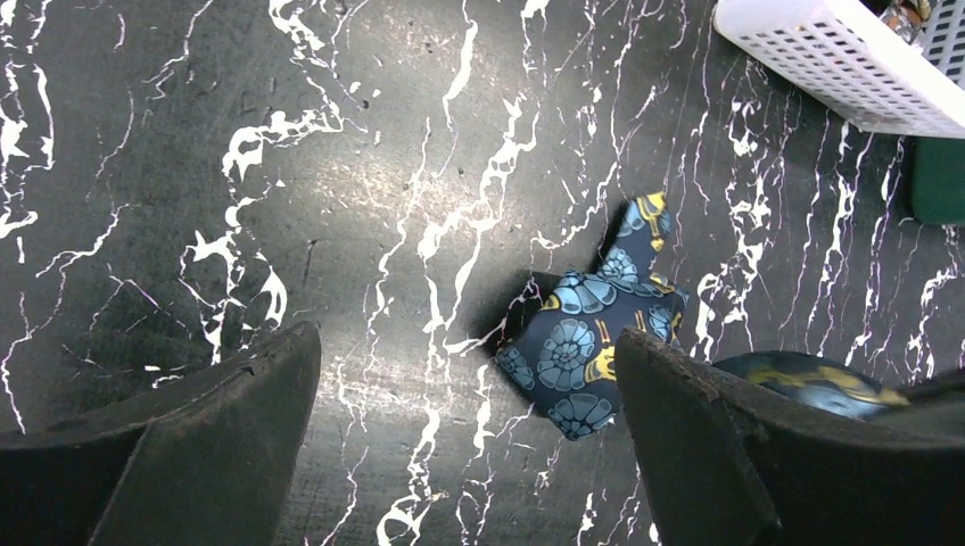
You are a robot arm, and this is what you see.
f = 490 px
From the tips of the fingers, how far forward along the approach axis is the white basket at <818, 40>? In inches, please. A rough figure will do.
8 in ahead.
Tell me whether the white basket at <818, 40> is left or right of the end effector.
Should be right.
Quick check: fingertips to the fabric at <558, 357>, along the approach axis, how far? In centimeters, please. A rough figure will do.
Approx. 6 cm.
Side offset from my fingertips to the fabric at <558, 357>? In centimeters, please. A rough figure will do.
Best guess: 5 cm right.
